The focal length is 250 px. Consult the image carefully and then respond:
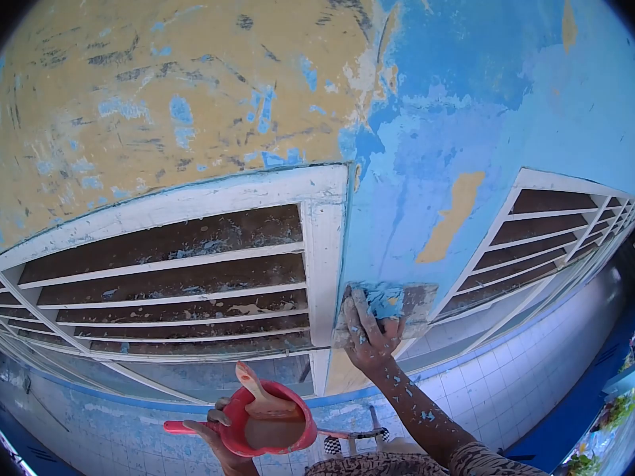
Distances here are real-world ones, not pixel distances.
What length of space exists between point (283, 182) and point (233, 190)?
0.146ft

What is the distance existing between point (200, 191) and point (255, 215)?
0.449ft

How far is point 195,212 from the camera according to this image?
209 mm

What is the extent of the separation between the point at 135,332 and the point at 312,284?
0.463 meters

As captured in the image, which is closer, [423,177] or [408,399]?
[423,177]

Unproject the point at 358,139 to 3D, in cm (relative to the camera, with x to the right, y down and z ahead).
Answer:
(3.3, -8.0, 18.5)

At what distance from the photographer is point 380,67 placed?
0.141 meters

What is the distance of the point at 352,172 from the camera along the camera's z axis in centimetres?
21.1

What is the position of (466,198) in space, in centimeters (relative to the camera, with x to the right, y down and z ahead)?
(18.1, -5.0, 25.6)

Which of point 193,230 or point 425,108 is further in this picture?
point 193,230

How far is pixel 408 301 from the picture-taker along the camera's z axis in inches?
15.08

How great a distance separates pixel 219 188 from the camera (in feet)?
0.647

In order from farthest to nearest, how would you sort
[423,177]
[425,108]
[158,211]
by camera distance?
[423,177], [158,211], [425,108]

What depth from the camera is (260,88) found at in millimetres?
142

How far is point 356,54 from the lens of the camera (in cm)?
13.3

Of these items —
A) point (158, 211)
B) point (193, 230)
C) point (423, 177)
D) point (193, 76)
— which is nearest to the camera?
point (193, 76)

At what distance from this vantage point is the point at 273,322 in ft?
1.579

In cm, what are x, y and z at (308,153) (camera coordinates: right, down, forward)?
(-0.7, -6.8, 18.9)

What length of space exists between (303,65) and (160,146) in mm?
121

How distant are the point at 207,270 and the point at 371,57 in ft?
1.203

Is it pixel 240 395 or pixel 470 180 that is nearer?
pixel 470 180

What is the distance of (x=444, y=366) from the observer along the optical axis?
90.23 inches

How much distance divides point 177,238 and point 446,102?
353 mm
